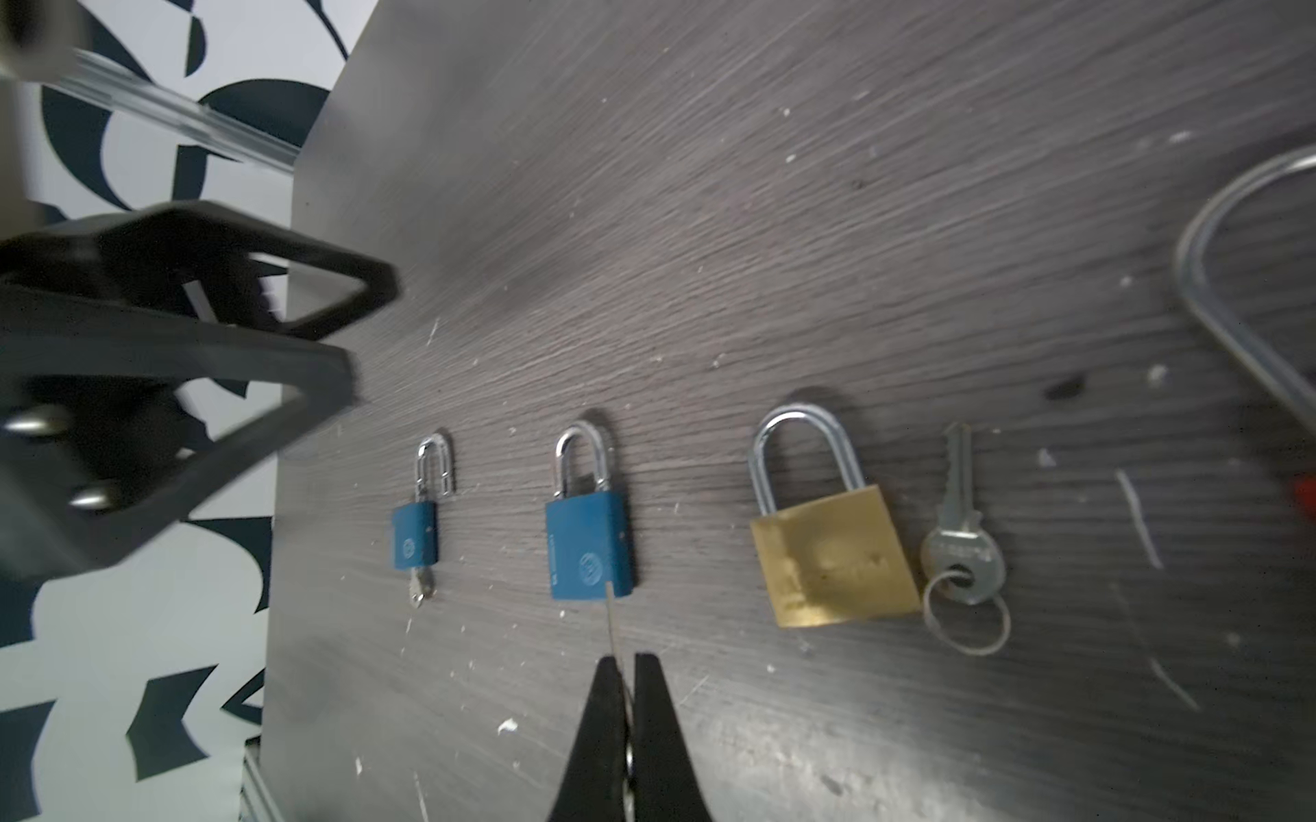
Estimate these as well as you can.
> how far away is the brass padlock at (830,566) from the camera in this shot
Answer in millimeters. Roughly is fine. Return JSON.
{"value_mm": 112}
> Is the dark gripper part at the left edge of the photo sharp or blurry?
blurry
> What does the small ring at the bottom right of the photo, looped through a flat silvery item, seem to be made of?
It seems to be made of metal.
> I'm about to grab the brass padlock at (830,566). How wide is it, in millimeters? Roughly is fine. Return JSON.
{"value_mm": 34}
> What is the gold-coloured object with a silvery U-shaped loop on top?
a padlock
